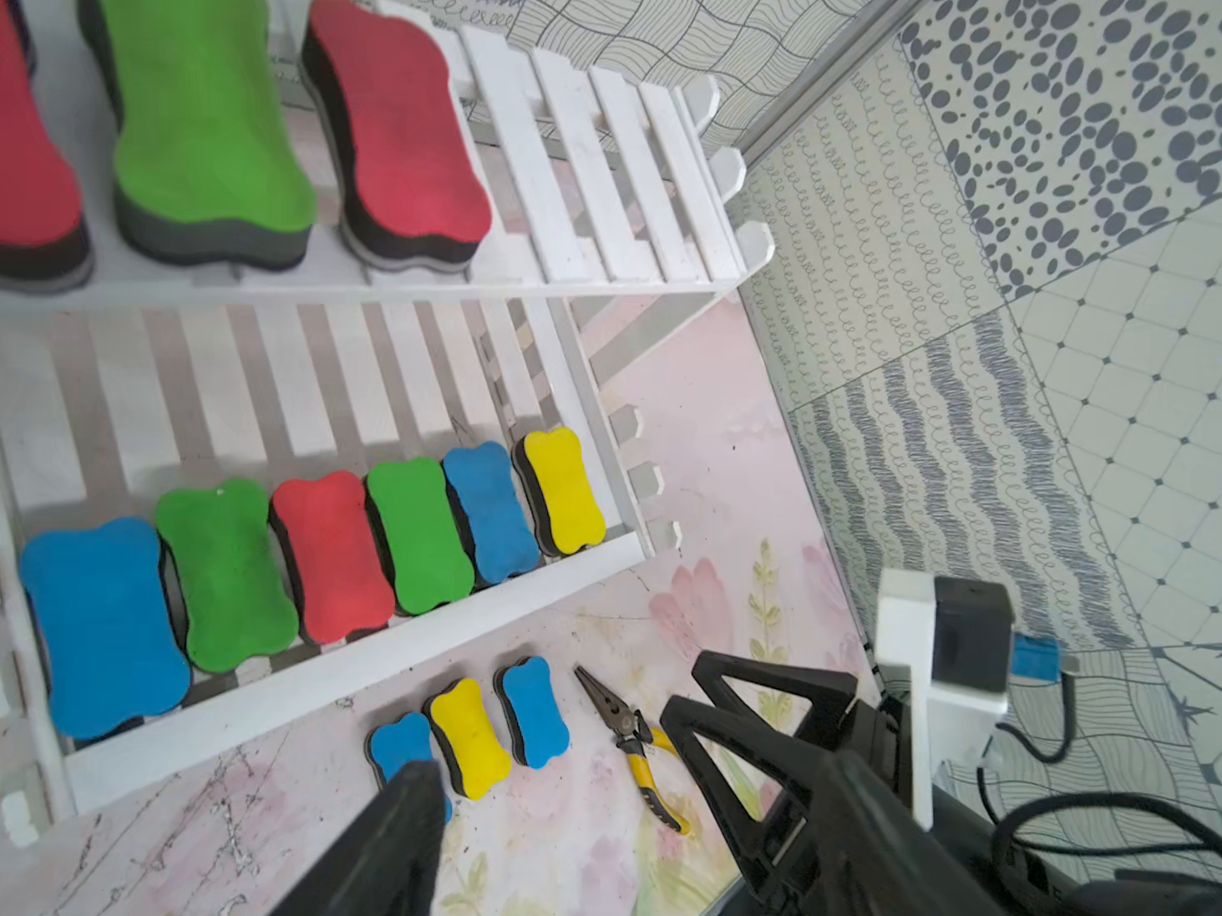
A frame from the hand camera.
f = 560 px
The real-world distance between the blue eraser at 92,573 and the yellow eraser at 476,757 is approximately 26 cm.
